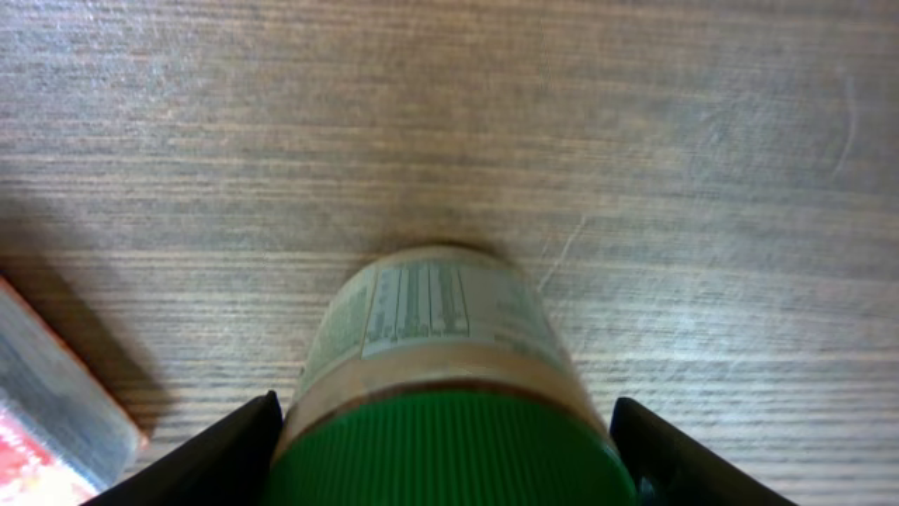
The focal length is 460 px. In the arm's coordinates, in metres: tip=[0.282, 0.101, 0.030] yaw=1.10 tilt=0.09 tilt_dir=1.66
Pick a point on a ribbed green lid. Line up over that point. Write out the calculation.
Ribbed green lid: pixel (451, 447)
Where the gripper would land: (434, 315)
Offset right in the picture: about -0.001 m
Offset up in the picture: about 0.020 m, ignoring height (the point only appears below the landing spot because of the viewpoint)
Picture right, in the arm's axes = (cos(yaw), sin(yaw)) = (cos(1.10), sin(1.10)) = (0.454, 0.891)
Picture up, in the arm's axes = (-sin(yaw), cos(yaw)) = (-0.891, 0.454)
Move = offset right * picture right + offset up * picture up = -0.001 * (0.454, 0.891) + 0.020 * (-0.891, 0.454) = (-0.018, 0.008) m
Target = tip + move = (0.282, 0.101) + (-0.018, 0.008) = (0.264, 0.109) m
Distance to move = sqrt((-0.018)^2 + 0.008^2) = 0.01970 m
Lined up already (within 0.02 m)? 0.01970 < 0.02, so yes
